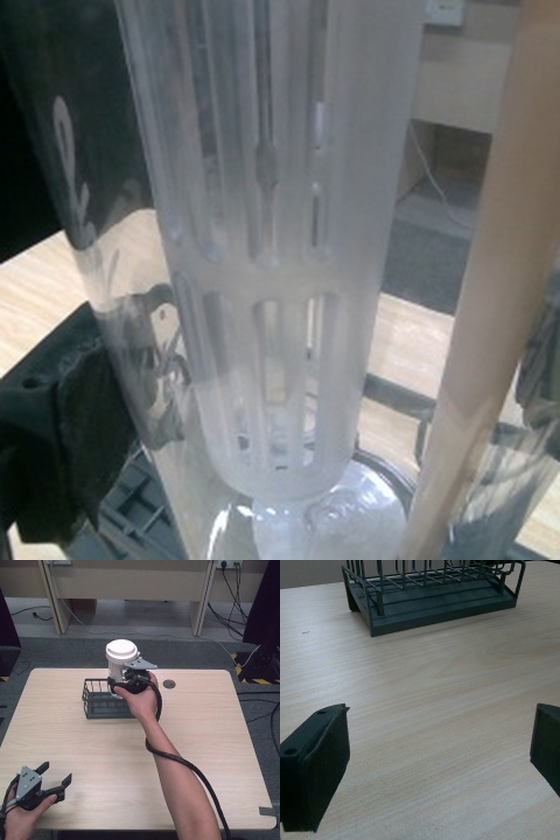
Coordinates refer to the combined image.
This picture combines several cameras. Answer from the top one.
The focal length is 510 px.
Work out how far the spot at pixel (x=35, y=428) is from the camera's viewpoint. In camera coordinates, the spot at pixel (x=35, y=428) has a depth of 65 mm.
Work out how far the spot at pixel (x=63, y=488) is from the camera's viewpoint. In camera coordinates, the spot at pixel (x=63, y=488) has a depth of 68 mm.
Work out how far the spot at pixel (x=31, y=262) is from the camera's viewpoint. In camera coordinates, the spot at pixel (x=31, y=262) has a depth of 429 mm.
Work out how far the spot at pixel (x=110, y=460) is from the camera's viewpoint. In camera coordinates, the spot at pixel (x=110, y=460) has a depth of 79 mm.
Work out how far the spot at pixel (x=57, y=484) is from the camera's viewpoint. In camera coordinates, the spot at pixel (x=57, y=484) has a depth of 67 mm.
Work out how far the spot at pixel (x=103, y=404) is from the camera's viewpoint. In camera coordinates, the spot at pixel (x=103, y=404) has a depth of 77 mm.
